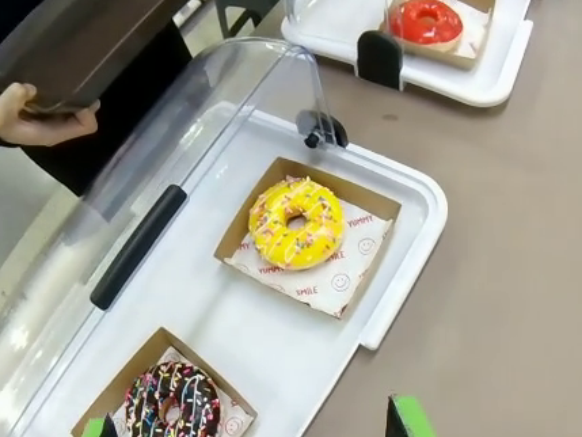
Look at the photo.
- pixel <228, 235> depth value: 48.1 cm
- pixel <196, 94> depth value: 37.8 cm
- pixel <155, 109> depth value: 39.1 cm
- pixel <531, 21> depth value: 60.1 cm
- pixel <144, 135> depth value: 37.3 cm
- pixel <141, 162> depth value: 35.5 cm
